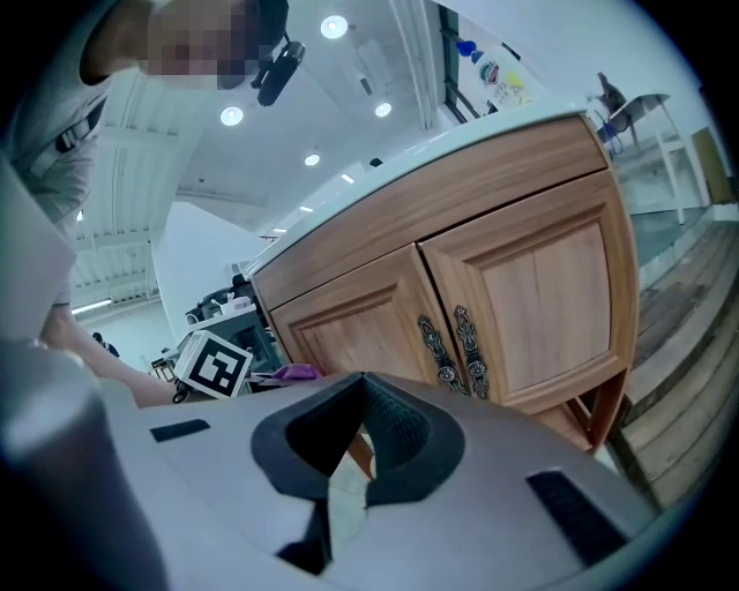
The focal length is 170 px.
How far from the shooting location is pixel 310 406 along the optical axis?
0.063 meters

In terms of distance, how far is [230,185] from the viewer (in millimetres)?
3810

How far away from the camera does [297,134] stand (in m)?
3.593

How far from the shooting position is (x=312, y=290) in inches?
9.68

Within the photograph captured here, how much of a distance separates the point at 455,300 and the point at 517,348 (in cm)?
10.3

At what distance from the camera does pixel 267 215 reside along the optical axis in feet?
17.492

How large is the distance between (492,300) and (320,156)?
21.026 ft

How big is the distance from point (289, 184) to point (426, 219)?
6.522 metres

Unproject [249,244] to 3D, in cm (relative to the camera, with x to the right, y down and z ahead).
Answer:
(-301.0, -119.9, 396.2)

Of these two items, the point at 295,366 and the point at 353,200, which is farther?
the point at 295,366

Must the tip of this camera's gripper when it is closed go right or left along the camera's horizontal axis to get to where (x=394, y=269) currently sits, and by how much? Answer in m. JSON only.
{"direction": "right", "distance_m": 0.039}

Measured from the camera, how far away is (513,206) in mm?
135

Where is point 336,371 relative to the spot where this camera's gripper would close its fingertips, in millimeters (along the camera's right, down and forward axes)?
(-42, 80, 165)

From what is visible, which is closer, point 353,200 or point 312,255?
point 353,200

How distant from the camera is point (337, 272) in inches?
8.76

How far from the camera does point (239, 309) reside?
830 millimetres

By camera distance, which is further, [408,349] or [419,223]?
[408,349]

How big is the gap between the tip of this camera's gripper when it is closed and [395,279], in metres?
0.119

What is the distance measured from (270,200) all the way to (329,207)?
258.23 inches

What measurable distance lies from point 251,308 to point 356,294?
0.927 metres

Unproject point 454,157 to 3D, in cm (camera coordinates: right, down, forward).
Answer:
(9.2, -13.9, 14.5)

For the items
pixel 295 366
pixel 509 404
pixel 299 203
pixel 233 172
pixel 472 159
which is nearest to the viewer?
pixel 472 159

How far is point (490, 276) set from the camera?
164 mm

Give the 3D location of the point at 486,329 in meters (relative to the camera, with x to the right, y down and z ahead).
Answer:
(0.135, 0.044, 0.171)

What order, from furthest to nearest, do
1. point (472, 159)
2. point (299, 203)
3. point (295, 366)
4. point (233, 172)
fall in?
point (299, 203), point (233, 172), point (295, 366), point (472, 159)

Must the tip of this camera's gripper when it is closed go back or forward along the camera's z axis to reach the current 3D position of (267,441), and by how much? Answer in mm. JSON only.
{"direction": "back", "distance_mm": 65}
